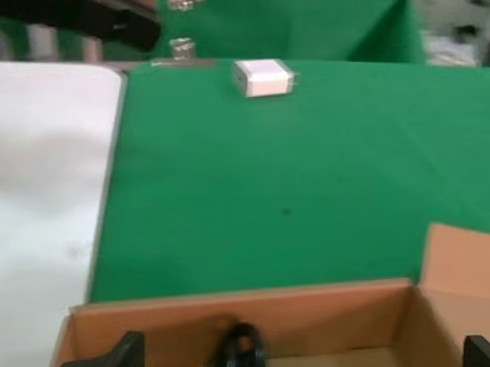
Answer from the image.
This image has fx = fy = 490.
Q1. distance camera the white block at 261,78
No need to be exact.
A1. Close to 55 cm.

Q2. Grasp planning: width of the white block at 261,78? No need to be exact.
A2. I'd estimate 7 cm.

